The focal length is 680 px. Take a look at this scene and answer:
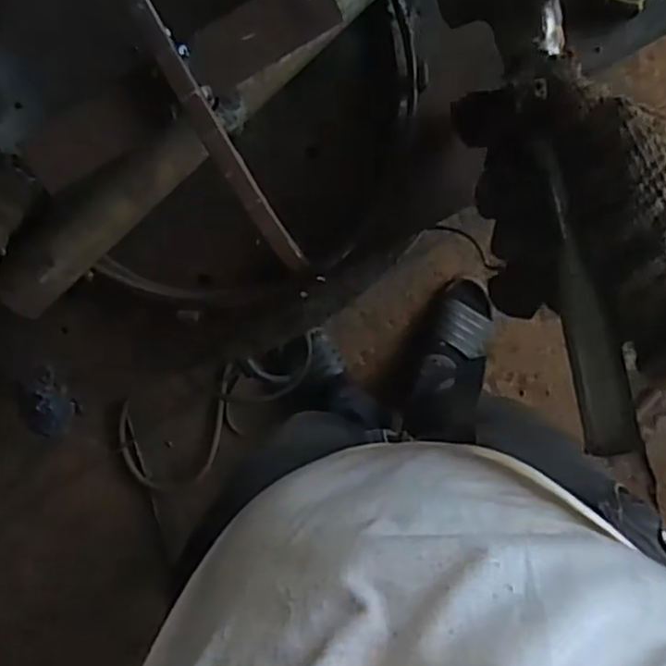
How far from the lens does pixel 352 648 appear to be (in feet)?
0.729

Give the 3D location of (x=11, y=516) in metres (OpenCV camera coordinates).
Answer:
(-0.648, 0.369, 1.354)

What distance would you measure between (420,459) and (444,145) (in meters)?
0.178

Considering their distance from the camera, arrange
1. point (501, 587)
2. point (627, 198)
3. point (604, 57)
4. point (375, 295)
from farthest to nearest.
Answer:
1. point (375, 295)
2. point (604, 57)
3. point (627, 198)
4. point (501, 587)

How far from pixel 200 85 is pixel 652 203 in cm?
19.4

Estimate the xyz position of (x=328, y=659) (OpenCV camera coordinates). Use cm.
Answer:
(-0.2, 10.3, 21.8)

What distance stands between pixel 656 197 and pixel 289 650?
0.219 m

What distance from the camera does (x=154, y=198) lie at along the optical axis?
0.346 m

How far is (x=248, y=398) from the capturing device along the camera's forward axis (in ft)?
4.086

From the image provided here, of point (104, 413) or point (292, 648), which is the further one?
point (104, 413)

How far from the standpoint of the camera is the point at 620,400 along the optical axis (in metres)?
0.306

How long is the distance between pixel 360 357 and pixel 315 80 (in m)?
0.895

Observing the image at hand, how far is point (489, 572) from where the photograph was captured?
0.238 m

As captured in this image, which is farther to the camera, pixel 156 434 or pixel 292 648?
pixel 156 434

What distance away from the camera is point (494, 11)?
0.328 metres

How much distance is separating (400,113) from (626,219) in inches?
5.76

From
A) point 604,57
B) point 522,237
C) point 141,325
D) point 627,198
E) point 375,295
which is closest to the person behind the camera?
point 627,198

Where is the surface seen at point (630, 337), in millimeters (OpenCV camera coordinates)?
(132, 2, 306)

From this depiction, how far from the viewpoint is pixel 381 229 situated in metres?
0.388

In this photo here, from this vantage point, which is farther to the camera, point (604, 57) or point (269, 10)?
point (604, 57)

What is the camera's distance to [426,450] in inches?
13.24

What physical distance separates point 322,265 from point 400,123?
0.297 feet

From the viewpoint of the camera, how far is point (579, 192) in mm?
299
